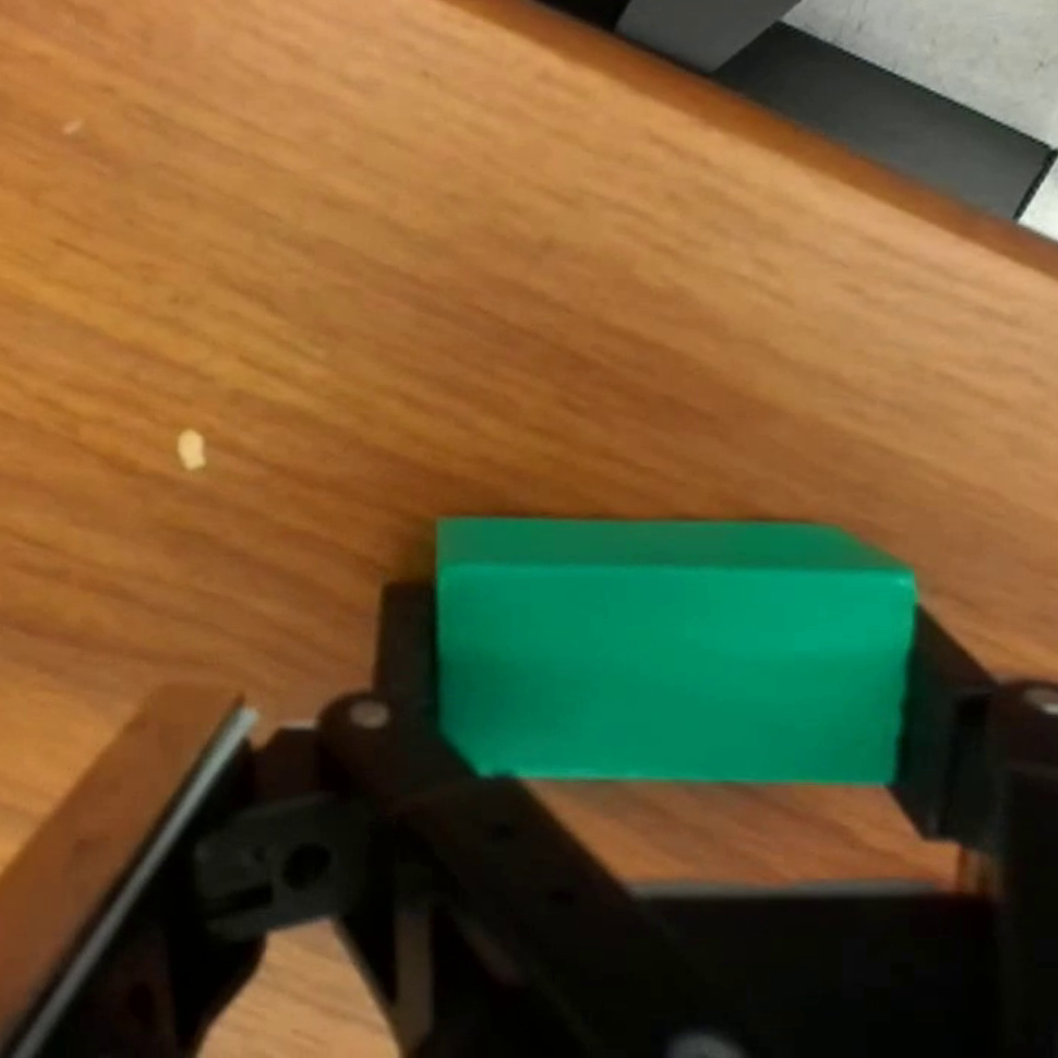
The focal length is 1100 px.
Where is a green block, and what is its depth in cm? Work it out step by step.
Pixel: (676, 670)
Endpoints: (437, 647), (910, 655)
Apparent size = sqrt((910 - 437)**2 + (655 - 647)**2) = 473 px
Actual size ~ 6.1 cm
Distance from the camera = focal length * actual size / apparent size = 1100 * 6.1 / 473 = 14.2 cm
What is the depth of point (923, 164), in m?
0.91
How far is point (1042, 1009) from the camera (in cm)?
7.2
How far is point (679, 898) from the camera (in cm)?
9.7
